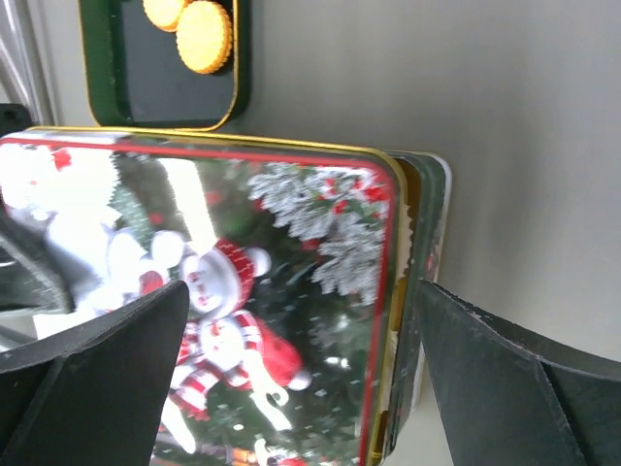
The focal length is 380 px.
end effector to the tray near x=141, y=84 axial	231 mm
the cupped orange cookie near x=204, y=28 depth from viewpoint	262 mm
the tray near x=141, y=84 horizontal side vs hand	left
